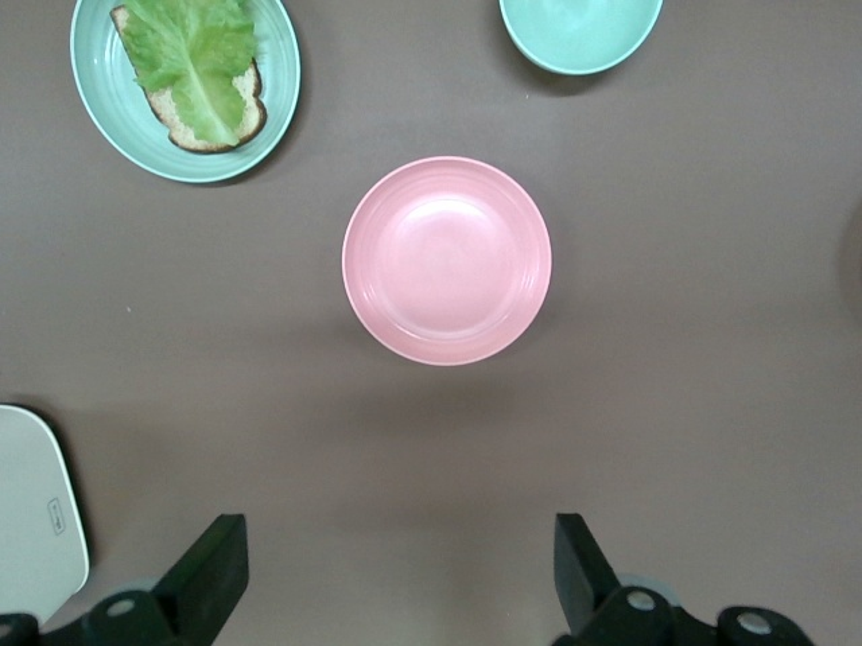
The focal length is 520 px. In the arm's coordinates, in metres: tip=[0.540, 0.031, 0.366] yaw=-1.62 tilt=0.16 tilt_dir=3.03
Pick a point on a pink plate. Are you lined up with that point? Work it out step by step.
Pink plate: at (447, 252)
Going straight down, the gripper lands at: (428, 298)
Offset right in the picture: about 0.020 m
Offset up in the picture: about 0.046 m
Picture right, in the arm's axes = (cos(yaw), sin(yaw)) = (cos(-1.62), sin(-1.62)) = (-0.049, -0.999)
Picture up, in the arm's axes = (-sin(yaw), cos(yaw)) = (0.999, -0.049)
Move = offset right * picture right + offset up * picture up = 0.020 * (-0.049, -0.999) + 0.046 * (0.999, -0.049) = (0.045, -0.022) m
New position = tip + move = (0.540, 0.031) + (0.045, -0.022) = (0.585, 0.009) m
Distance to move = sqrt(0.045^2 + (-0.022)^2) = 0.050 m
Lined up (within 0.02 m)? 0.050 >= 0.02, so no
